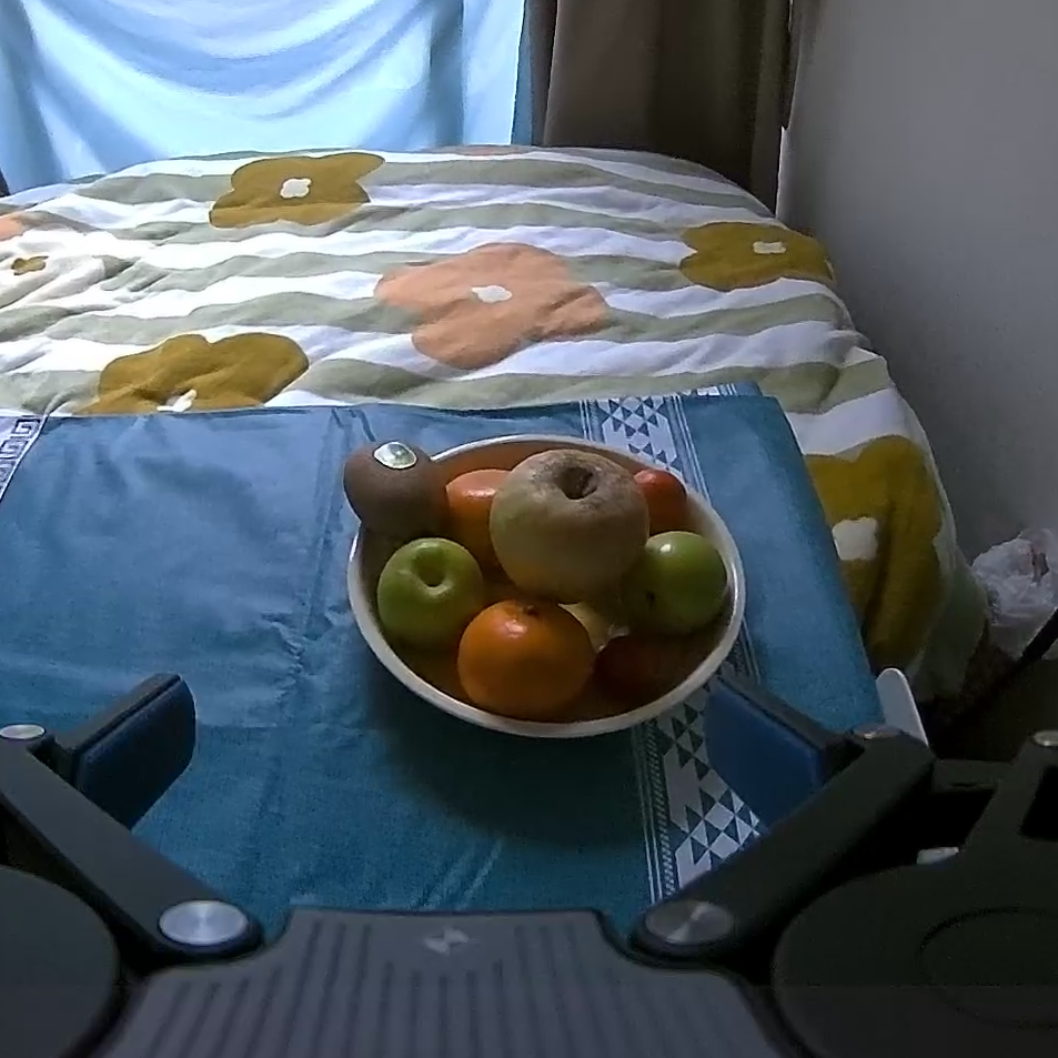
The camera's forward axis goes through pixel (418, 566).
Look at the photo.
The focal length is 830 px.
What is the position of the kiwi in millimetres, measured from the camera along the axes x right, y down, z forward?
(-23, 1, 406)
